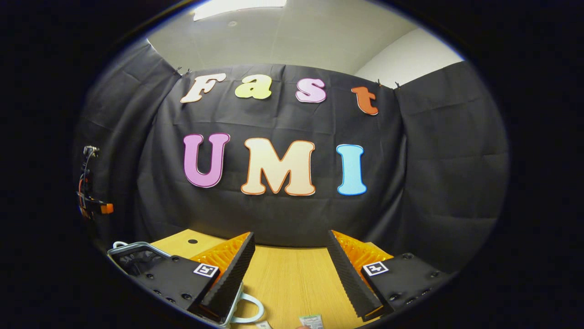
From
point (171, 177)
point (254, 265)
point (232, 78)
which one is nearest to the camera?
point (254, 265)

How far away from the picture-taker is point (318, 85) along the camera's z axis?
81.4cm

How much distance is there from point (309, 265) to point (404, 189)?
0.85 metres

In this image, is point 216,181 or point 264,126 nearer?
point 216,181

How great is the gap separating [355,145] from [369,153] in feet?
0.35

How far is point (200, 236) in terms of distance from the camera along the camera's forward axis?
618 mm

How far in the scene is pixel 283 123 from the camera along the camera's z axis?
75.6cm

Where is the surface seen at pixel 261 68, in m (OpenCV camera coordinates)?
(-0.219, -0.817, 0.792)

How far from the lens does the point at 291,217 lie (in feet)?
2.28

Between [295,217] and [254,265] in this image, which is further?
[295,217]

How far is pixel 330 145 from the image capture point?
767 mm

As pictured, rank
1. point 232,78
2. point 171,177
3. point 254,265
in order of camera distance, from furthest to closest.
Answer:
point 232,78
point 171,177
point 254,265

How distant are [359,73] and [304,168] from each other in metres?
2.29

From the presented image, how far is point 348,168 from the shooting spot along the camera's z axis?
75.4 centimetres

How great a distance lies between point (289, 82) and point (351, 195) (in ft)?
2.92

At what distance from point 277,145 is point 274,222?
0.44 metres

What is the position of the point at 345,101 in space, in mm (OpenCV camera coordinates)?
(348, -505, 812)

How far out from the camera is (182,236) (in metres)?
0.55

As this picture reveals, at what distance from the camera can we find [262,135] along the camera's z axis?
0.72 metres

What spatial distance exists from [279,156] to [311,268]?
24.46 inches

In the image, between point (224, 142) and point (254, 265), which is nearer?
point (254, 265)

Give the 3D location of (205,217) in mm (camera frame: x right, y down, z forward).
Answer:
(-469, 296, 646)

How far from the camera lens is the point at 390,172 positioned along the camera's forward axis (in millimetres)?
786
